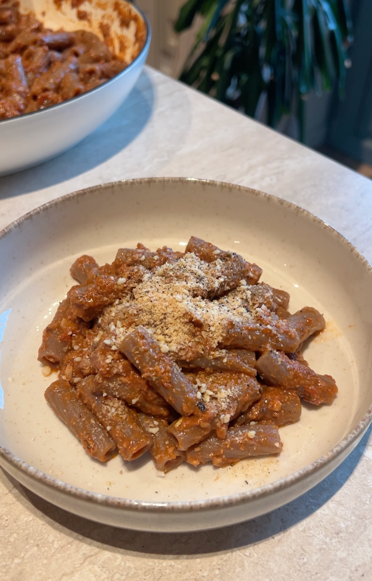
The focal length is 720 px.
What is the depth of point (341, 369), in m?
0.37
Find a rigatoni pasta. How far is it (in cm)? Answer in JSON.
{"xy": [181, 355], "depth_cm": 34.4}
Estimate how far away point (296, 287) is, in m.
0.42
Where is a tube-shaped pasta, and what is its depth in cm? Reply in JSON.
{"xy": [276, 332], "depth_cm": 35.9}
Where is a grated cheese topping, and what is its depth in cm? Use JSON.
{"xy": [184, 308], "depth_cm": 35.4}
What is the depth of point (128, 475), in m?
0.33
